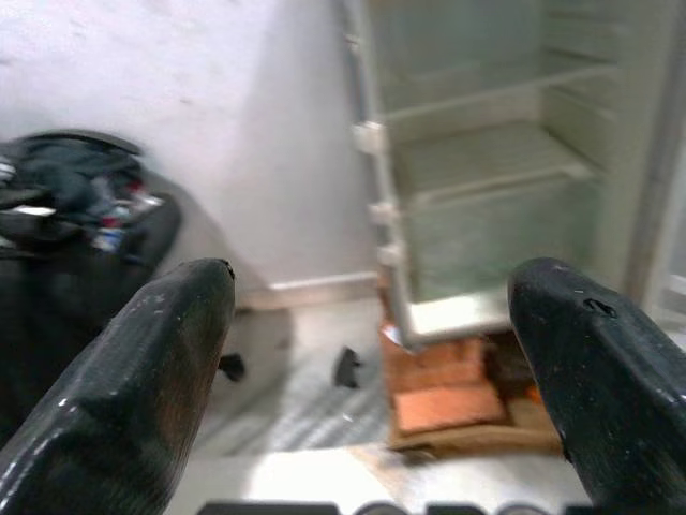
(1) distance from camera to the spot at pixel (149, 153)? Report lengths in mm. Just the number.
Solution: 1088
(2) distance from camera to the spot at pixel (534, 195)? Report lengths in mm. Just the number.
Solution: 789
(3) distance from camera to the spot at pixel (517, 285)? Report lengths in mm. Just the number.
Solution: 99
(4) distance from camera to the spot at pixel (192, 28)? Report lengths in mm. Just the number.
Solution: 927
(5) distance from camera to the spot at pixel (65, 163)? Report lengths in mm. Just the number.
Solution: 896
